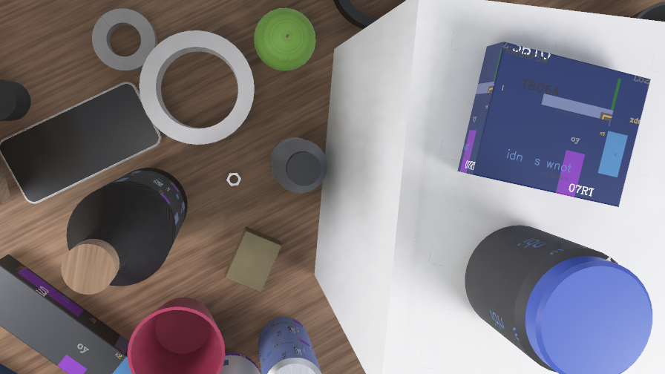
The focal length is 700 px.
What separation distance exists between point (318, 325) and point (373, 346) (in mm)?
312

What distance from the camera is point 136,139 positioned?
0.686 m

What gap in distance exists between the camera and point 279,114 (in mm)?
712

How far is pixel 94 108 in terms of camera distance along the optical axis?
0.678 meters

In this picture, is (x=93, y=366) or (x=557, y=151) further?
(x=93, y=366)

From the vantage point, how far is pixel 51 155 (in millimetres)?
676

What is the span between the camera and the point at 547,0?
74.0cm

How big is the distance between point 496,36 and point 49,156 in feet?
1.527

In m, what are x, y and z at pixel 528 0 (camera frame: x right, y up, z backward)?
(0.207, 0.197, -0.737)

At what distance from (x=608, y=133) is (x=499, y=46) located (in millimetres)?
78

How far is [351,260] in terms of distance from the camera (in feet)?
1.738

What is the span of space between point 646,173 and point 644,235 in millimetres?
38

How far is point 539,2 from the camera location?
2.424 feet

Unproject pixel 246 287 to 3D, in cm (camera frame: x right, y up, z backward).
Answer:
(-8.9, -10.5, -72.4)

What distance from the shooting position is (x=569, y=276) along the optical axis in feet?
1.024

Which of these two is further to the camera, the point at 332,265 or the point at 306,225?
the point at 306,225

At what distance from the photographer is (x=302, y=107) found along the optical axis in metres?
0.714

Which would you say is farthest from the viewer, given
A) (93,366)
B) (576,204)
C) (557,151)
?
(93,366)

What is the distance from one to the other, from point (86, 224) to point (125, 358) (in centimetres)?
24.3

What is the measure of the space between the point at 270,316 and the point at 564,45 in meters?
0.441

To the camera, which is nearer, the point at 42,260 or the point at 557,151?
the point at 557,151

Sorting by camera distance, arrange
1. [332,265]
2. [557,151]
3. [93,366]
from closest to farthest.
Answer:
[557,151], [332,265], [93,366]

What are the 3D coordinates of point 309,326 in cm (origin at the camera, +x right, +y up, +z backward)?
(-2.5, -14.7, -73.8)
